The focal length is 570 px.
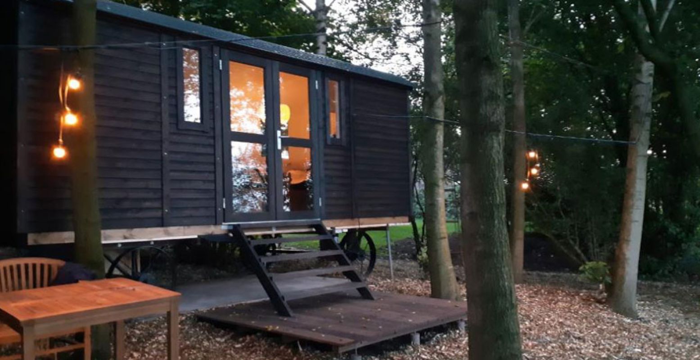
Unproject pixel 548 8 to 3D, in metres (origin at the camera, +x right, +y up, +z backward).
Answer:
(4.21, 3.64, -12.08)

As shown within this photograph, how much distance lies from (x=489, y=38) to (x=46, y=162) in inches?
179

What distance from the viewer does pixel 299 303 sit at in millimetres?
6785

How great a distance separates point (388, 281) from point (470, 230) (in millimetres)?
6574

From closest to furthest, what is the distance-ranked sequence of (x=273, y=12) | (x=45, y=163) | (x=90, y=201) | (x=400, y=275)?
(x=90, y=201) < (x=45, y=163) < (x=400, y=275) < (x=273, y=12)

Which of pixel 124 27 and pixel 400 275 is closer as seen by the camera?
pixel 124 27

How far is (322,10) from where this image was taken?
14086mm

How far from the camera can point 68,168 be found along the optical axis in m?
5.38

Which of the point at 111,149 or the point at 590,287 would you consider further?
the point at 590,287

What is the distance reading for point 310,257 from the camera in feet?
22.1

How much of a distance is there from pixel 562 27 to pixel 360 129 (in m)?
6.40

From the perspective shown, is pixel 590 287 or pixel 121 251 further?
pixel 590 287

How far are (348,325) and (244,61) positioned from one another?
3885mm

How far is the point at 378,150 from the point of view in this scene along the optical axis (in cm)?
960

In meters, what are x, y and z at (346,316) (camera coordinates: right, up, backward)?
(-0.04, -1.42, -5.90)

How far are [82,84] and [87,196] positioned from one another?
0.93 metres

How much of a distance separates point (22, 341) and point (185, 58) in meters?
4.64

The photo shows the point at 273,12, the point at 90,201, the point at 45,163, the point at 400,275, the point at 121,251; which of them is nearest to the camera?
the point at 90,201

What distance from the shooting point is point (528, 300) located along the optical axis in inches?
346

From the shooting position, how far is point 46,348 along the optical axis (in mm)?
4191

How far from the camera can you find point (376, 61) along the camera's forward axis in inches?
709

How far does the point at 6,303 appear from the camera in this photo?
3334mm

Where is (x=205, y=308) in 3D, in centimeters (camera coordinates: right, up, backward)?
(-169, -150, -662)
